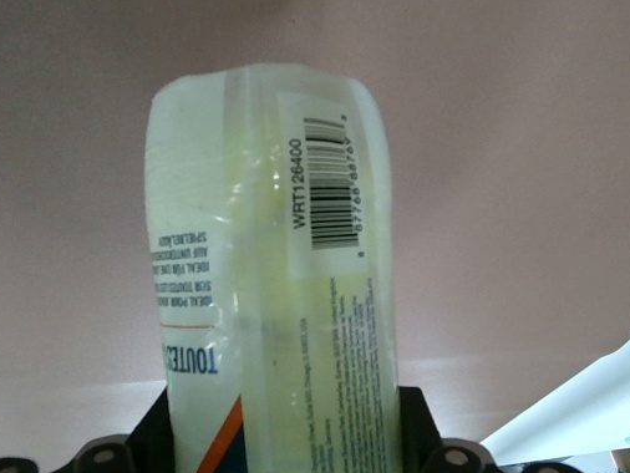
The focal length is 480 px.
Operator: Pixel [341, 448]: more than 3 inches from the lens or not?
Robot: Yes.
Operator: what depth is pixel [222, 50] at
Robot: 196 millimetres.
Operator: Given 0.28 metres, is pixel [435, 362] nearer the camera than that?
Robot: No.
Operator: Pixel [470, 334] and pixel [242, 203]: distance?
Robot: 395 millimetres.
